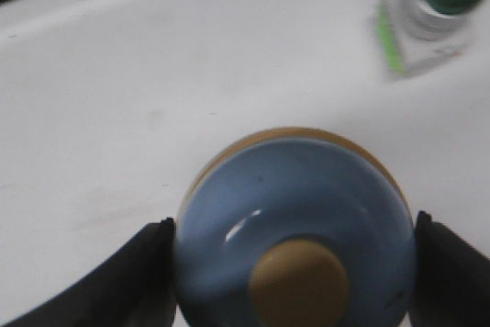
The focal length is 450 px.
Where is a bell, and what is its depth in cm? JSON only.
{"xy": [294, 257], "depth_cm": 8.6}
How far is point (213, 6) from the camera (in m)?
0.24
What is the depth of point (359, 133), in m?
0.23
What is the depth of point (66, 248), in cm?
22.7
